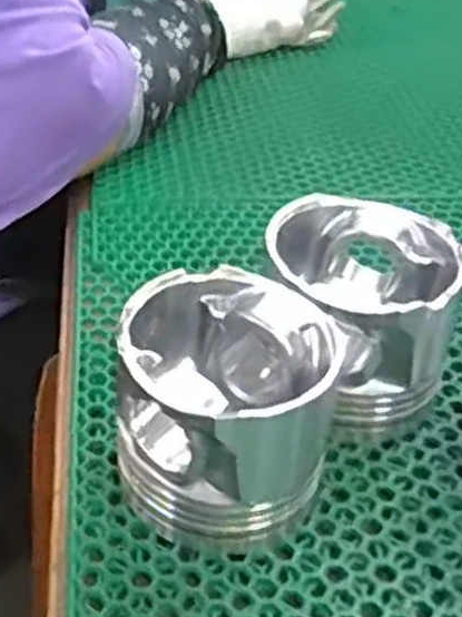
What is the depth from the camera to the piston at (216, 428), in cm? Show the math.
Edge pixels: (230, 266), (230, 552)
Physical span across the line of sight ≈ 13.1 cm
Span in the image = 552 - 266 = 286 px
Focal length ≈ 890 px
Distance from the camera = focal length * physical span / span in the image = 890 * 13.1 / 286 = 40.8 cm
